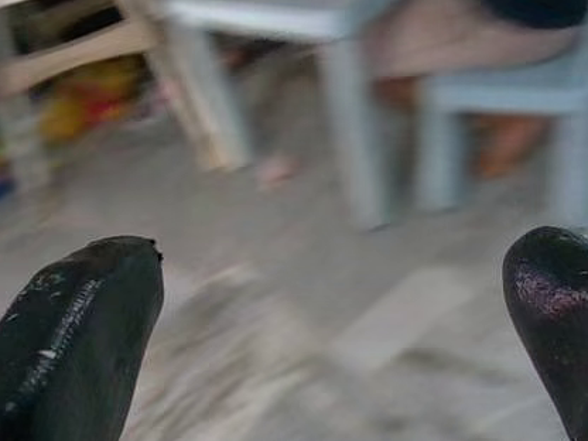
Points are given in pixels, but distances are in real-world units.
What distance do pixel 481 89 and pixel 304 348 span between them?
0.528m

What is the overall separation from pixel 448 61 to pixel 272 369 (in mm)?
602

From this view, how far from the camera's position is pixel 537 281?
0.297ft

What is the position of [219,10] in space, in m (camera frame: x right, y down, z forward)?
(-0.131, -0.372, 1.036)

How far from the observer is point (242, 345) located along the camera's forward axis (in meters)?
1.050

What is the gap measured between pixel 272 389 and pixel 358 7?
2.060ft

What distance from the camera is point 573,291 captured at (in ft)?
0.260

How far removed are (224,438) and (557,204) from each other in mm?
715

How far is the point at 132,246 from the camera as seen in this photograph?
93mm

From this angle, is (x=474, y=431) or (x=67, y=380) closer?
(x=67, y=380)

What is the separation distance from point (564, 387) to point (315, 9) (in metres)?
0.891

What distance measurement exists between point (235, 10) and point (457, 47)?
14.97 inches

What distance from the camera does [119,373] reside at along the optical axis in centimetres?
8.3

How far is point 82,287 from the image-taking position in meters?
0.075

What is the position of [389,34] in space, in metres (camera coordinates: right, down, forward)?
(0.161, -0.314, 0.979)

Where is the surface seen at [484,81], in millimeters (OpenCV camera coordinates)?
(311, -228, 946)

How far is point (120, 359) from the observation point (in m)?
0.083

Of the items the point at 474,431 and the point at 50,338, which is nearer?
the point at 50,338

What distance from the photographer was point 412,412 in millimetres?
889

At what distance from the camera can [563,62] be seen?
3.032 feet
